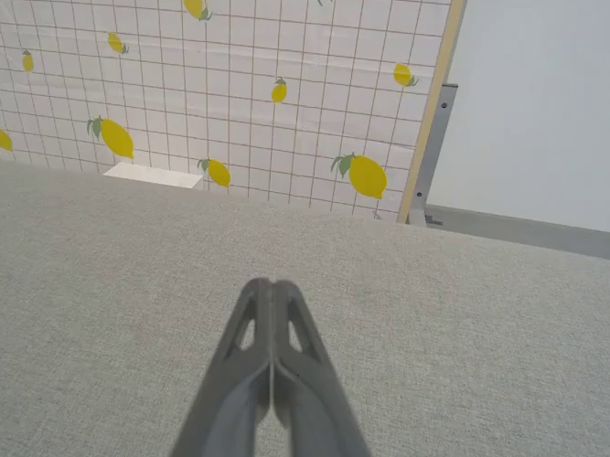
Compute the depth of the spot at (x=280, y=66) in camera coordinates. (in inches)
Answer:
35.6 inches
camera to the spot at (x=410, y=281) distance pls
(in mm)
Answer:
393 millimetres
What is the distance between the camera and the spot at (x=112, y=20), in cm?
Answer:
90.9 centimetres
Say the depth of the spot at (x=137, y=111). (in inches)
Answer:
39.4 inches
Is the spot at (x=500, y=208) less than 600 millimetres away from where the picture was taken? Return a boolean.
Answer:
False
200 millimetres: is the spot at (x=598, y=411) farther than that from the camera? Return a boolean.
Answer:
True
